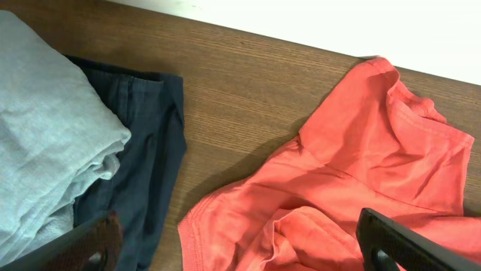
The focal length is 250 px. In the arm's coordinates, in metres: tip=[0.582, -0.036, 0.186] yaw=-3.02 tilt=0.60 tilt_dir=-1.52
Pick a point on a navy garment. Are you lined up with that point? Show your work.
Navy garment: pixel (143, 95)
Spot straight below the gripper: (231, 190)
Gap right in the image ≈ -0.089 m
Gap up in the image ≈ 0.094 m
Image right, in the arm's axes = (cos(yaw), sin(yaw)) = (cos(-3.02), sin(-3.02)) = (-0.993, -0.121)
Image up, in the arm's axes = (-sin(yaw), cos(yaw)) = (0.121, -0.993)
Move = gap right * image right + gap up * image up = -0.089 * (-0.993, -0.121) + 0.094 * (0.121, -0.993) = (0.100, -0.083) m
Goal = tip + move = (0.582, -0.036) + (0.100, -0.083) = (0.682, -0.119) m
Length of the move = sqrt(0.100^2 + (-0.083)^2) = 0.130 m
Lined up (within 0.02 m)? 0.130 >= 0.02, so no
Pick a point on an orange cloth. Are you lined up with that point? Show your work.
Orange cloth: pixel (376, 155)
Spot straight below the gripper: (231, 190)
Gap right in the image ≈ 0.171 m
Gap up in the image ≈ 0.042 m
Image right, in the arm's axes = (cos(yaw), sin(yaw)) = (cos(-3.02), sin(-3.02)) = (-0.993, -0.121)
Image up, in the arm's axes = (-sin(yaw), cos(yaw)) = (0.121, -0.993)
Move = gap right * image right + gap up * image up = 0.171 * (-0.993, -0.121) + 0.042 * (0.121, -0.993) = (-0.165, -0.062) m
Goal = tip + move = (0.582, -0.036) + (-0.165, -0.062) = (0.417, -0.098) m
Length of the move = sqrt((-0.165)^2 + (-0.062)^2) = 0.176 m
Lined up (within 0.02 m)? 0.176 >= 0.02, so no
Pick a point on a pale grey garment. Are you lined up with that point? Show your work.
Pale grey garment: pixel (64, 135)
Spot straight below the gripper: (231, 190)
Gap right in the image ≈ -0.138 m
Gap up in the image ≈ 0.047 m
Image right, in the arm's axes = (cos(yaw), sin(yaw)) = (cos(-3.02), sin(-3.02)) = (-0.993, -0.121)
Image up, in the arm's axes = (-sin(yaw), cos(yaw)) = (0.121, -0.993)
Move = gap right * image right + gap up * image up = -0.138 * (-0.993, -0.121) + 0.047 * (0.121, -0.993) = (0.143, -0.030) m
Goal = tip + move = (0.582, -0.036) + (0.143, -0.030) = (0.725, -0.066) m
Length of the move = sqrt(0.143^2 + (-0.030)^2) = 0.146 m
Lined up (within 0.02 m)? 0.146 >= 0.02, so no
